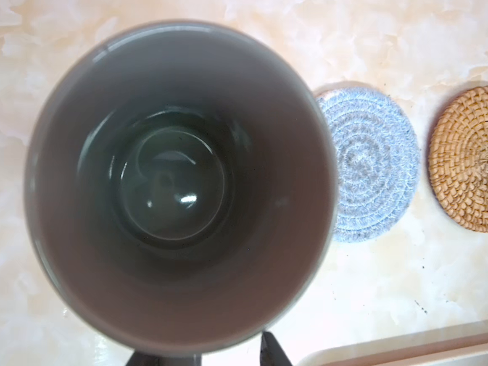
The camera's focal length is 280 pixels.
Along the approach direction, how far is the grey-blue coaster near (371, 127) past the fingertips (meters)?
0.138 m.
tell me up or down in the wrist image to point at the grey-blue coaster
Up.
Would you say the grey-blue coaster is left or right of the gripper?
Right.
